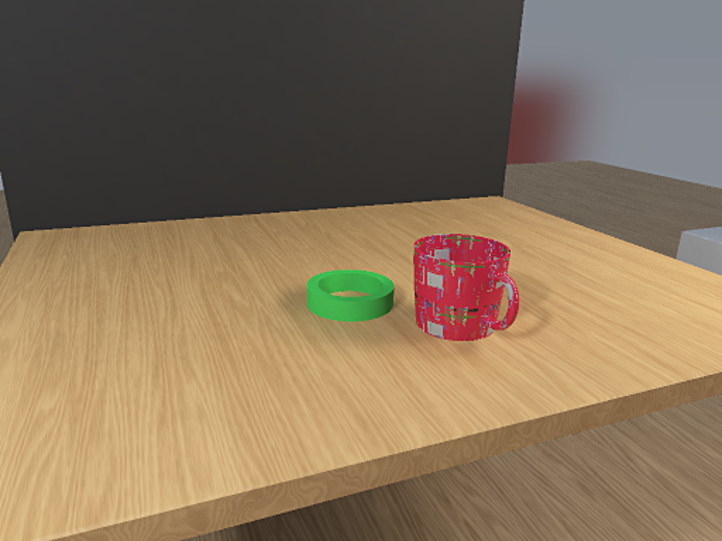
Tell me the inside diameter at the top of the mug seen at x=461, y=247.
9 centimeters
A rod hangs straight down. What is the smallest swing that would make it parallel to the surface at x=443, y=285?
4 deg
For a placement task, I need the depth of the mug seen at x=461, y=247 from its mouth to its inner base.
8 centimeters
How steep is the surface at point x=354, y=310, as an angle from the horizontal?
90 deg
